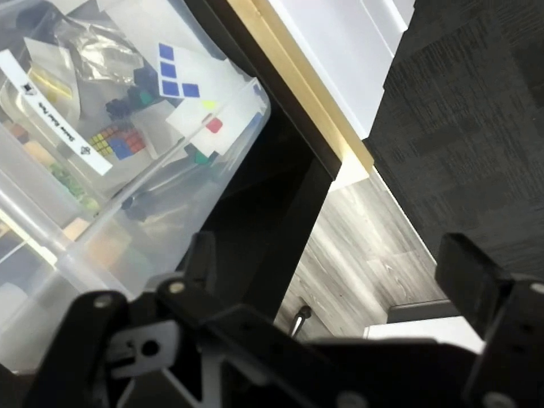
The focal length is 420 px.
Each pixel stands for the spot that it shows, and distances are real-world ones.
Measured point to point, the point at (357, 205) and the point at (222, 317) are 1.60 meters apart.
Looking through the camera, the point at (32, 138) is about 0.23 meters away.
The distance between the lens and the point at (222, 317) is 0.09 meters.
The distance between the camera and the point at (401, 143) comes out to 1.44 meters.
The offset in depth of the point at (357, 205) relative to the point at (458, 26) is 0.48 meters.
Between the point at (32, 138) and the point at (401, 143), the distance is 1.34 meters.
